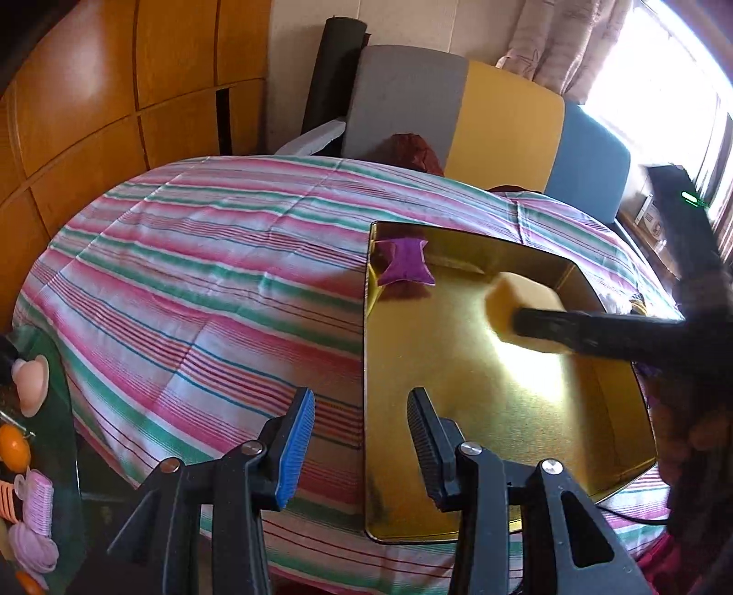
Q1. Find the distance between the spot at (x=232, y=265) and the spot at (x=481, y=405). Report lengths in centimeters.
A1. 28.9 cm

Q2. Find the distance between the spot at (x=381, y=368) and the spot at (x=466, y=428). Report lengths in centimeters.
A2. 8.5 cm

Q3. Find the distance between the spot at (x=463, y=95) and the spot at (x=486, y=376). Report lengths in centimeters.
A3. 93.9 cm

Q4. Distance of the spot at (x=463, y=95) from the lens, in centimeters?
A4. 67.1 cm

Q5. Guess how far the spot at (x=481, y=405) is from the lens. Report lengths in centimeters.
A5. 21.1 cm

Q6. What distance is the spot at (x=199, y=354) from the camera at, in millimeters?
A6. 213 mm

